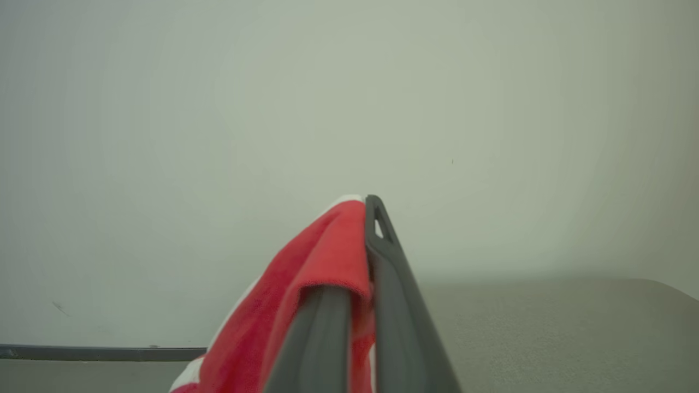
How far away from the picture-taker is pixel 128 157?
442mm

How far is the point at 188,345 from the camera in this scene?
21.29 inches

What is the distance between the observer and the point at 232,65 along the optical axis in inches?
16.89

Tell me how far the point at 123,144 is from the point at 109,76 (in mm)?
106

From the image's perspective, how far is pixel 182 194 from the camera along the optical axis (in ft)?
1.547

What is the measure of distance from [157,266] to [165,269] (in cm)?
1.6

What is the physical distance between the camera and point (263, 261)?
1.717 ft

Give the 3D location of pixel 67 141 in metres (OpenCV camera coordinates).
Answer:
(-0.465, -0.125, 0.418)

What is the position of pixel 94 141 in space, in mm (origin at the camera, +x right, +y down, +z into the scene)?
(-424, -126, 426)

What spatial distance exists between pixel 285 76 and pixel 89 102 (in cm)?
31.7

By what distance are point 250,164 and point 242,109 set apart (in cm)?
9.0

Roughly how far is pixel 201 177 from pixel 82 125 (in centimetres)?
19.8

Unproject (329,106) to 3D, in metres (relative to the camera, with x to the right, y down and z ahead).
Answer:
(-0.037, -0.192, 0.462)

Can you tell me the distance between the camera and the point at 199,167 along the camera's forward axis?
0.465m

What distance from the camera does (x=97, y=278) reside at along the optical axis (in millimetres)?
477

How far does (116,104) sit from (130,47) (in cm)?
9.2

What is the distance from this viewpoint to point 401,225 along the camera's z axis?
53.5 centimetres

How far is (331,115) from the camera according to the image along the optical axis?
0.467 meters
